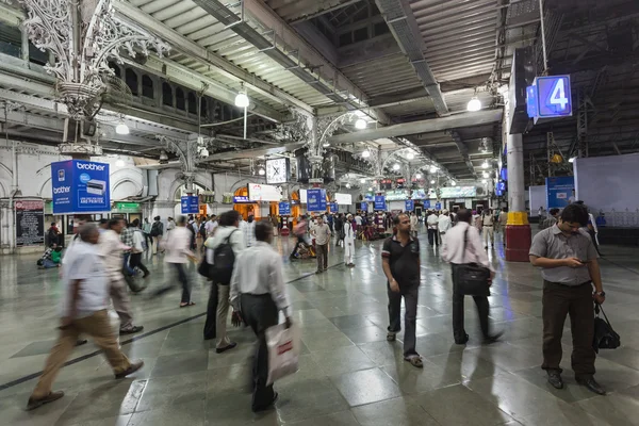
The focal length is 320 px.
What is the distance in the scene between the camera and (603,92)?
10703mm

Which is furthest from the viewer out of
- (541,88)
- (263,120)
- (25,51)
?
(263,120)

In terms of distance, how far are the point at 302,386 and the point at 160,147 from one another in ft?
53.5

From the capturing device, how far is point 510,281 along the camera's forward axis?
6516 millimetres

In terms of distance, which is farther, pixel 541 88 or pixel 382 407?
pixel 541 88

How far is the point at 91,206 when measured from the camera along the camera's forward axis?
4.70m

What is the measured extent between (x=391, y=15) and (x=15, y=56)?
9.43 meters

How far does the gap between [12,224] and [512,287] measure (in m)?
19.5

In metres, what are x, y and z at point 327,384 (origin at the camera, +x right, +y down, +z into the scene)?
(0.07, 1.55, 2.88)

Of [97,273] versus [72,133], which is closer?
[97,273]

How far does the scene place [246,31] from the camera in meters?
5.48

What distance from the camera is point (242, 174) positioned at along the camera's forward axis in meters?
24.2

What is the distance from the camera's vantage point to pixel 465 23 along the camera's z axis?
6.43 meters

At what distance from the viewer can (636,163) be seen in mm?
11625

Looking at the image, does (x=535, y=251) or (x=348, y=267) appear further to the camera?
(x=348, y=267)

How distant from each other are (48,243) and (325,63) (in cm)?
1147

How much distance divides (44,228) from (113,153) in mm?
4787

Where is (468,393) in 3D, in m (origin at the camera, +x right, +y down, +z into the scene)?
(1.23, 1.50, 2.66)

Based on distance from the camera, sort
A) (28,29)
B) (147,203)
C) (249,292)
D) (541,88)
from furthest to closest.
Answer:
1. (147,203)
2. (541,88)
3. (28,29)
4. (249,292)

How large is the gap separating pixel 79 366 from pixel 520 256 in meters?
9.55

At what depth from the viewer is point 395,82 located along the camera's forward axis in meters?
9.63

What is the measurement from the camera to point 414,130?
11742 mm

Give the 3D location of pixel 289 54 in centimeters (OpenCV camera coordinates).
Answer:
(-65, -340, 690)
